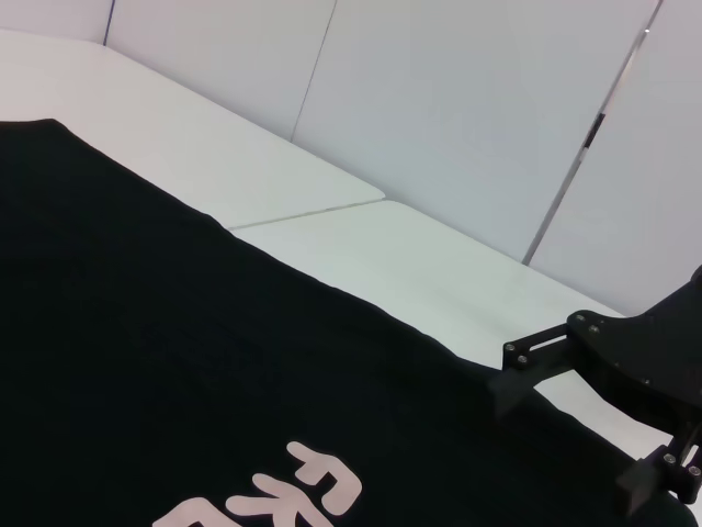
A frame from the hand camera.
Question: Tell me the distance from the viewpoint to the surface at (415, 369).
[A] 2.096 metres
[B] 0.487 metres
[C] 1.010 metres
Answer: B

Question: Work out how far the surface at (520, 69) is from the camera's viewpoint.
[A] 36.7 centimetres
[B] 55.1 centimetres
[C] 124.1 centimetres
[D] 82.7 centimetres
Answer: D

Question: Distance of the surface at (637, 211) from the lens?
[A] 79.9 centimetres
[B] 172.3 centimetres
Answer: A

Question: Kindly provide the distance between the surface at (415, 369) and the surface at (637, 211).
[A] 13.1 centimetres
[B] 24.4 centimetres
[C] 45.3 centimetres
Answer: C

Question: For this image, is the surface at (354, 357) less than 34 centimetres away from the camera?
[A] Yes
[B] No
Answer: B

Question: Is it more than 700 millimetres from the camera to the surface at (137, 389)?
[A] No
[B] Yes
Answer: A

